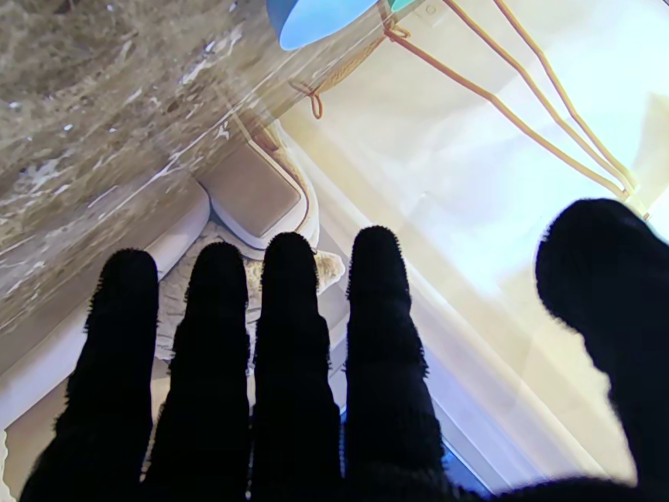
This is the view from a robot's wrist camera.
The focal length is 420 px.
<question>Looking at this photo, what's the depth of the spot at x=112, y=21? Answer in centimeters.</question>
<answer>Approximately 13.0cm.</answer>
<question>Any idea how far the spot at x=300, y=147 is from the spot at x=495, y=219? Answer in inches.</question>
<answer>Approximately 10.4in.</answer>
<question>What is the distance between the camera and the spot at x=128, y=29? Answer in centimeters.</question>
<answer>Approximately 14.1cm.</answer>
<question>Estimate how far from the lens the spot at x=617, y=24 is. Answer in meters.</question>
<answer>Approximately 0.706m.</answer>
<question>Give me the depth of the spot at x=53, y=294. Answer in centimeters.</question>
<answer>Approximately 44.8cm.</answer>
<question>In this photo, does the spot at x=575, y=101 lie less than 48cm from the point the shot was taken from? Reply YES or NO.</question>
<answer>NO.</answer>
